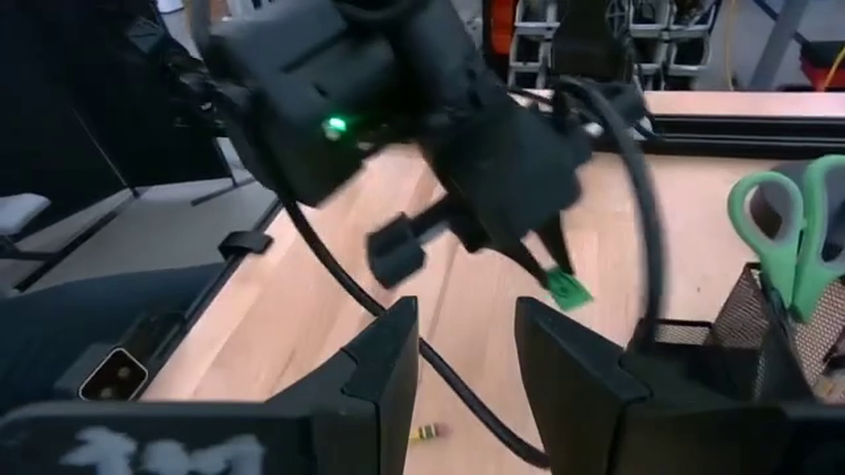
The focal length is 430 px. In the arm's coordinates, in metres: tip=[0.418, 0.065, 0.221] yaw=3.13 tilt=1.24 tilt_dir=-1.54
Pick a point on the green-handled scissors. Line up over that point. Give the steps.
Green-handled scissors: pixel (799, 275)
Spot straight below the gripper: below the image
Gap right in the image: about 0.204 m
Gap up in the image: about 0.111 m
Image right, in the arm's axes = (cos(yaw), sin(yaw)) = (cos(3.13), sin(3.13)) = (-1.000, 0.012)
Image up, in the arm's axes = (-sin(yaw), cos(yaw)) = (-0.012, -1.000)
Move = gap right * image right + gap up * image up = 0.204 * (-1.000, 0.012) + 0.111 * (-0.012, -1.000) = (-0.205, -0.109) m
Target = tip + move = (0.418, 0.065) + (-0.205, -0.109) = (0.213, -0.044) m
Distance to move = sqrt((-0.205)^2 + (-0.109)^2) = 0.232 m
Lined up before the move (within 0.02 m)? 0.232 >= 0.02, so no
